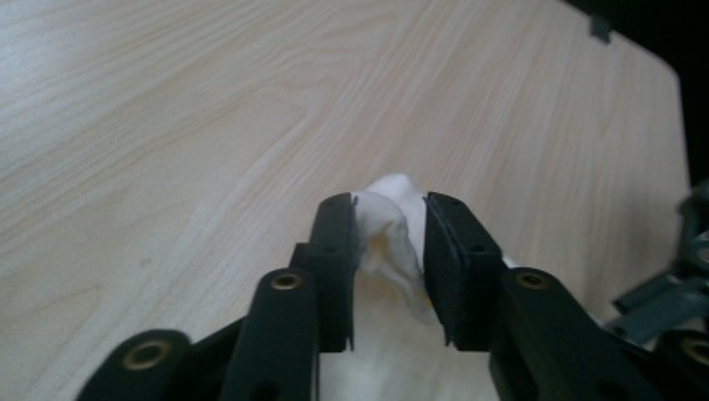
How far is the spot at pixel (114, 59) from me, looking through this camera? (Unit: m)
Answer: The camera is 0.168m from the spot at pixel (114, 59).
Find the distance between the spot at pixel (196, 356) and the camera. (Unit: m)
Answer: The spot at pixel (196, 356) sits about 0.057m away.
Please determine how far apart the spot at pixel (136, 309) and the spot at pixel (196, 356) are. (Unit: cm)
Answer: They're about 7.8cm apart.
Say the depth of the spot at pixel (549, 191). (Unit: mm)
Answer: The depth is 207mm.
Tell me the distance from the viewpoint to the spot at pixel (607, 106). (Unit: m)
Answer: I'd say 0.279m.
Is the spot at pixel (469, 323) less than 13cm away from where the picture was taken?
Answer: yes
